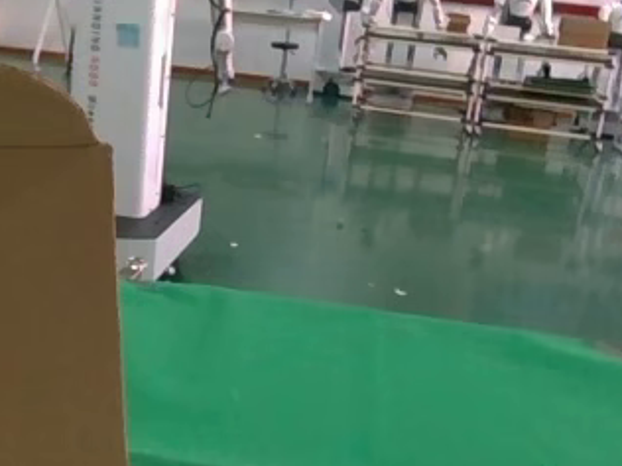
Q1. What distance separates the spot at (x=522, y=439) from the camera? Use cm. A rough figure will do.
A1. 63 centimeters.

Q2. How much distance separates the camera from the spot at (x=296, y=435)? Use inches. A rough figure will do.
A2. 23 inches.

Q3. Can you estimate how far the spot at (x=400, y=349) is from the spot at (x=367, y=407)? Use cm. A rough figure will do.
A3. 12 centimeters.

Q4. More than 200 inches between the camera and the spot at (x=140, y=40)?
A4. No.

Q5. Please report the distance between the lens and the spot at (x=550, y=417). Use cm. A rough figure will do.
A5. 66 centimeters.

